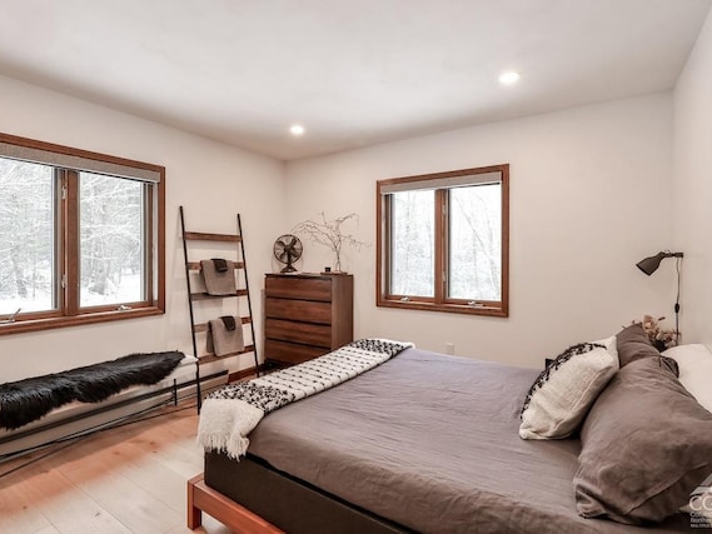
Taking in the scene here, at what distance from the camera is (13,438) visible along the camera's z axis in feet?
8.10

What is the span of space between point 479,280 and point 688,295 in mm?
1491

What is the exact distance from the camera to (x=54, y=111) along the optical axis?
107 inches

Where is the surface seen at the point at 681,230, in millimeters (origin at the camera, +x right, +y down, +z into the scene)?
(2076, -231, 2537)

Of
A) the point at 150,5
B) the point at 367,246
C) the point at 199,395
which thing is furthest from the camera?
the point at 367,246

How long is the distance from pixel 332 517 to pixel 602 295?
8.51ft

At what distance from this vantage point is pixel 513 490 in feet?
3.95

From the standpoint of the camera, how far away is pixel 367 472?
4.54ft

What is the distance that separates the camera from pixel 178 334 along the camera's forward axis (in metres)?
3.55

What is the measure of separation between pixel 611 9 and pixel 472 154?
5.36 ft

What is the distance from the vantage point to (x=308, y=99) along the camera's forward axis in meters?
2.92

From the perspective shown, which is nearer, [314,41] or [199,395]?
[314,41]

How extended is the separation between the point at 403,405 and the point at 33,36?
2728mm

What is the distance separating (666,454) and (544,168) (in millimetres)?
2634

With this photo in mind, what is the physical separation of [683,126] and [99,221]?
13.6 feet

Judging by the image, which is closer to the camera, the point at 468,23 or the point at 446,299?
the point at 468,23

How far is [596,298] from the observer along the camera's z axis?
9.89 feet

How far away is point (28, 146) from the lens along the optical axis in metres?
2.57

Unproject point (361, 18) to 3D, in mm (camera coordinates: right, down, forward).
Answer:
(24, -1233, 1944)

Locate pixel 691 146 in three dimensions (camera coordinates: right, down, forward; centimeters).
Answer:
(192, -69, 227)

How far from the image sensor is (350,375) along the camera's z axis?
230 cm

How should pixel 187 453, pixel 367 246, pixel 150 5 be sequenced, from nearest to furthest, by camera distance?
1. pixel 150 5
2. pixel 187 453
3. pixel 367 246

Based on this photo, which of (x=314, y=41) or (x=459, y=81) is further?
(x=459, y=81)
